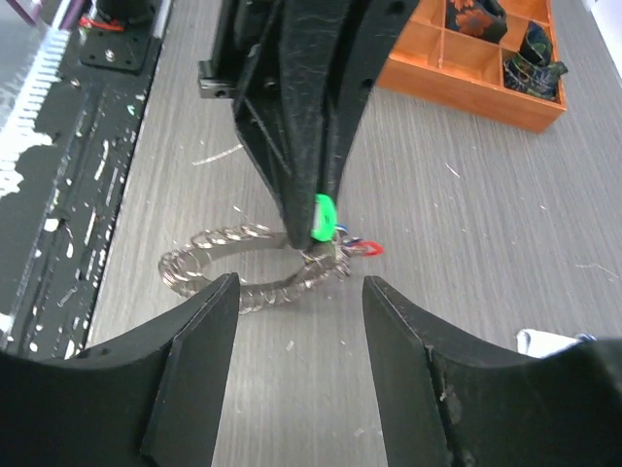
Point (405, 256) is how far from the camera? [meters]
The distance between the lens and point (405, 256) is 0.413 meters.
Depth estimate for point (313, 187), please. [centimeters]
From the lens, point (313, 187) is about 17.8 centimeters away.
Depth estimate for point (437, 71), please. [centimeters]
The range from the camera to point (437, 71) is 47.6 centimeters.
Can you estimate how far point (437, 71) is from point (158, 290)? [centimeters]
The Euclidean distance from point (158, 290) to point (437, 71) measures 41.5 centimeters.
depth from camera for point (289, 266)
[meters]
The camera sees point (289, 266) at a depth of 0.385 meters.
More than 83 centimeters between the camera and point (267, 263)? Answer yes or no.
No
